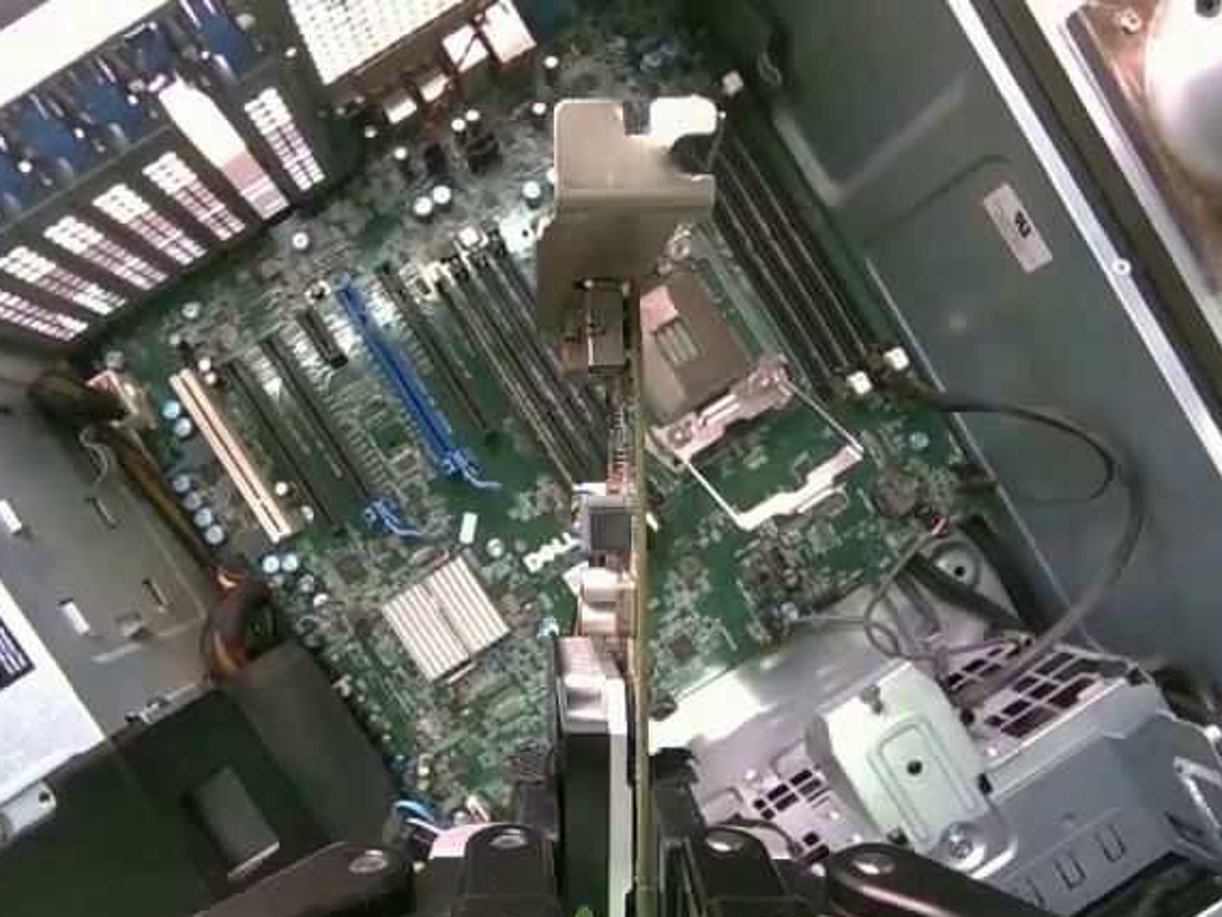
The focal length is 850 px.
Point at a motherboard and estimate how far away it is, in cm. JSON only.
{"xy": [370, 428], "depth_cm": 38.5}
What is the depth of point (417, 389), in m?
0.384
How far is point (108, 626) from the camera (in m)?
0.282
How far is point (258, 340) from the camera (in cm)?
37.6
